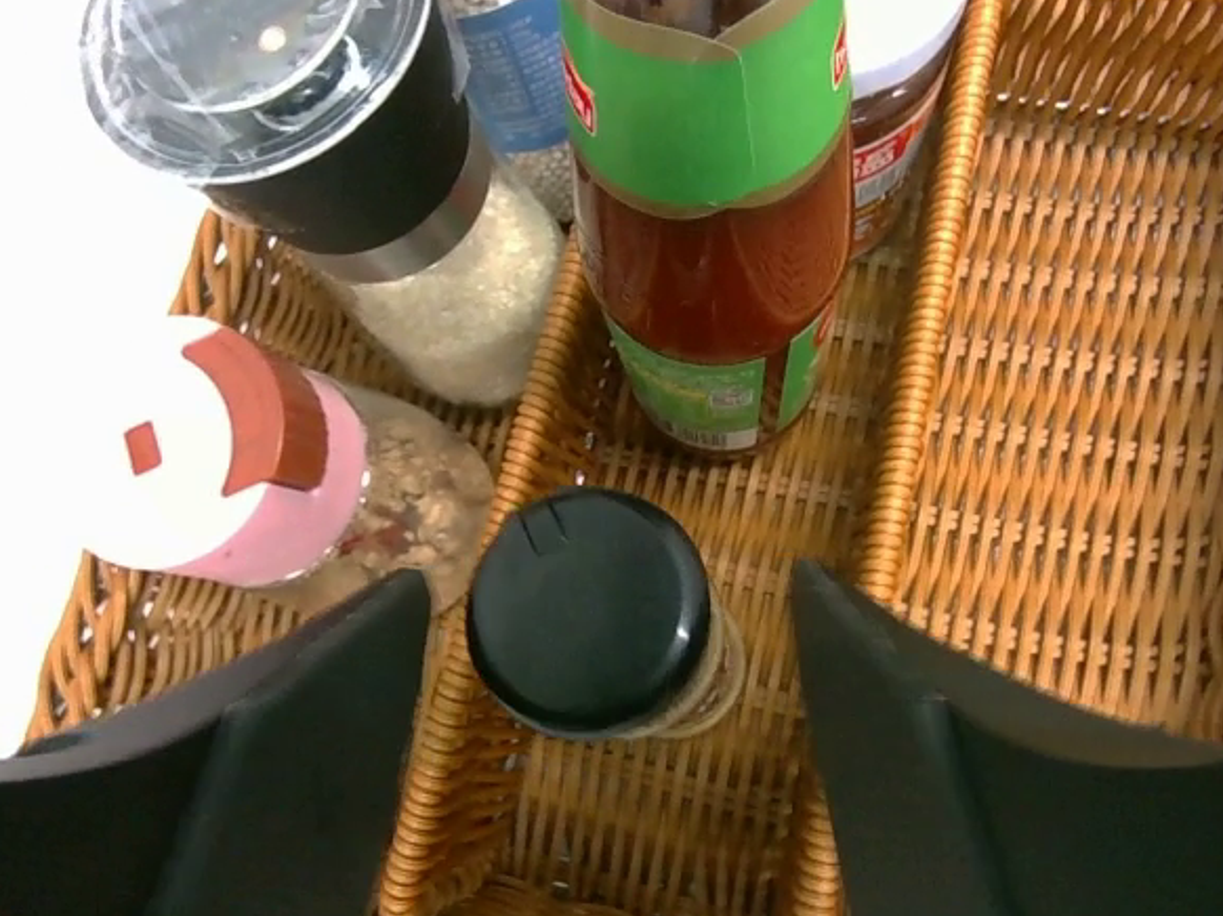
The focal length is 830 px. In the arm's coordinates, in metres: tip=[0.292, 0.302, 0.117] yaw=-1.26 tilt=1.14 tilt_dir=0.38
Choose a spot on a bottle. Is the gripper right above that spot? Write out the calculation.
Bottle: pixel (293, 89)
Going straight down, the gripper lands at: (608, 582)
Offset right in the image ~ -0.040 m
Offset up in the image ~ 0.072 m
Image right, in the arm's axes = (cos(yaw), sin(yaw)) = (cos(-1.26), sin(-1.26)) = (0.306, -0.952)
Image up, in the arm's axes = (-sin(yaw), cos(yaw)) = (0.952, 0.306)
Move = offset right * image right + offset up * image up = -0.040 * (0.306, -0.952) + 0.072 * (0.952, 0.306) = (0.056, 0.060) m
Goal = tip + move = (0.292, 0.302) + (0.056, 0.060) = (0.348, 0.362) m
Distance to move = sqrt(0.056**2 + 0.060**2) = 0.082 m
Lined up (within 0.02 m)? 0.082 >= 0.02, so no
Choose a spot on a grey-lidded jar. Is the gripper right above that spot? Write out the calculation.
Grey-lidded jar: pixel (602, 631)
Going straight down, the gripper lands at: (608, 582)
Offset right in the image ~ 0.002 m
Offset up in the image ~ -0.010 m
Image right, in the arm's axes = (cos(yaw), sin(yaw)) = (cos(-1.26), sin(-1.26)) = (0.306, -0.952)
Image up, in the arm's axes = (-sin(yaw), cos(yaw)) = (0.952, 0.306)
Move = offset right * image right + offset up * image up = 0.002 * (0.306, -0.952) + (-0.010) * (0.952, 0.306) = (-0.009, -0.005) m
Goal = tip + move = (0.292, 0.302) + (-0.009, -0.005) = (0.283, 0.297) m
Distance to move = sqrt((-0.009)**2 + (-0.005)**2) = 0.010 m
Lined up (within 0.02 m)? 0.010 < 0.02, so yes
